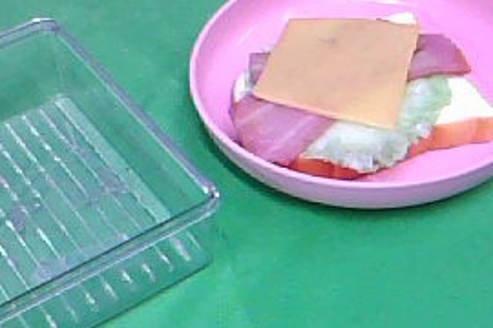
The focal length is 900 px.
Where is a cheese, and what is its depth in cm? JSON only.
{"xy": [342, 70], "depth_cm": 51.0}
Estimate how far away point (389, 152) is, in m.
0.48
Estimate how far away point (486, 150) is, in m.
0.50
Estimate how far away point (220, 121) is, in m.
0.51
